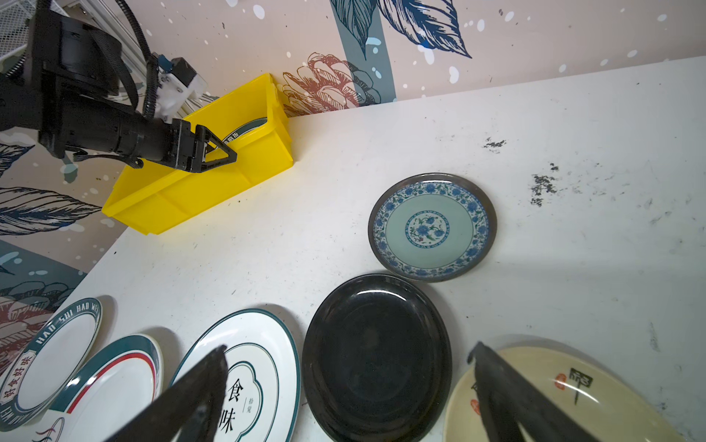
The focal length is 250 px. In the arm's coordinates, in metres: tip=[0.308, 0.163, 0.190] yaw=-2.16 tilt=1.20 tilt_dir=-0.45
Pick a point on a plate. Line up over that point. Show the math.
Plate: pixel (376, 356)
Where the gripper would land: (416, 408)
Offset right in the picture ≈ -0.036 m
Offset up in the picture ≈ 0.042 m
Picture right, in the arm's axes = (cos(yaw), sin(yaw)) = (cos(-2.16), sin(-2.16)) = (-0.556, -0.831)
Picture up, in the arm's axes = (-sin(yaw), cos(yaw)) = (0.831, -0.556)
Move = offset right * picture right + offset up * picture up = -0.036 * (-0.556, -0.831) + 0.042 * (0.831, -0.556) = (0.055, 0.007) m
Target = tip + move = (0.308, 0.163) + (0.055, 0.007) = (0.363, 0.170) m
Length of the move = sqrt(0.055^2 + 0.007^2) = 0.055 m
Lined up to begin with (within 0.02 m)? 0.055 >= 0.02, so no
